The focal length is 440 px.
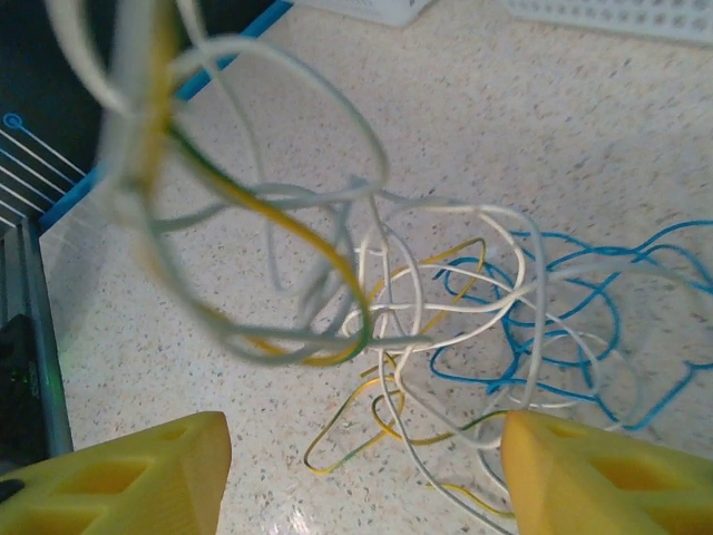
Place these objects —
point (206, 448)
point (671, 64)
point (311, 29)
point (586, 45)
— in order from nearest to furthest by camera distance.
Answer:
point (206, 448)
point (671, 64)
point (586, 45)
point (311, 29)

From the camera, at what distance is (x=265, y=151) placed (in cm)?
39.4

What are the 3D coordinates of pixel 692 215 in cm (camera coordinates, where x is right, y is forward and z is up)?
(15.6, 20.2, 2.6)

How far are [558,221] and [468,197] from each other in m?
0.055

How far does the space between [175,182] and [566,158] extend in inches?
14.14

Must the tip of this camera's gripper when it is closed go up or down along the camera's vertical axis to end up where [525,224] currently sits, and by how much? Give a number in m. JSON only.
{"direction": "up", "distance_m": 0.060}

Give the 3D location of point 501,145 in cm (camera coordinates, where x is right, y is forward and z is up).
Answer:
(9.1, 27.5, 8.0)

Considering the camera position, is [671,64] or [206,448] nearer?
[206,448]

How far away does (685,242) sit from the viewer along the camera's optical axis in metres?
0.197

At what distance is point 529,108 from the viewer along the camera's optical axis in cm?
28.1

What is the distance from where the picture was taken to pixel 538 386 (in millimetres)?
190

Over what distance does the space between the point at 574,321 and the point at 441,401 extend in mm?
72

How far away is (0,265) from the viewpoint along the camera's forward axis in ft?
1.701

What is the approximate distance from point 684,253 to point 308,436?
0.658 feet

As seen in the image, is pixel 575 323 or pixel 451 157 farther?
pixel 451 157

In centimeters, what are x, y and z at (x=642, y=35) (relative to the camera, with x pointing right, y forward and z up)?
(17.2, 26.1, 14.4)

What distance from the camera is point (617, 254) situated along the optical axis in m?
0.207

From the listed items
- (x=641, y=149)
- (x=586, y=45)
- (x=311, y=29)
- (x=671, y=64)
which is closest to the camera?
(x=641, y=149)

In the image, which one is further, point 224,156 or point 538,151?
point 224,156

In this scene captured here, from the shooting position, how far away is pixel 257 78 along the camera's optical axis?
0.481m

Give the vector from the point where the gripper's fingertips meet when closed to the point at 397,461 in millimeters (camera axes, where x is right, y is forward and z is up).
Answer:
(17, 109, -54)

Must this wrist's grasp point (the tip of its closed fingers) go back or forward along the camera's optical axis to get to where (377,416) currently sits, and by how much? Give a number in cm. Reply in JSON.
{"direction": "forward", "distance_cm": 12.4}

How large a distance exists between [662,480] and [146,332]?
0.339m

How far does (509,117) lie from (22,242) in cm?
57.1

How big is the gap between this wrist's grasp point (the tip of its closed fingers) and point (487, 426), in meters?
0.120

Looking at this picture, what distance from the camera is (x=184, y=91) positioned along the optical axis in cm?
57.7

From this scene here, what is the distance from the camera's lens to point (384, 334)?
0.783 ft
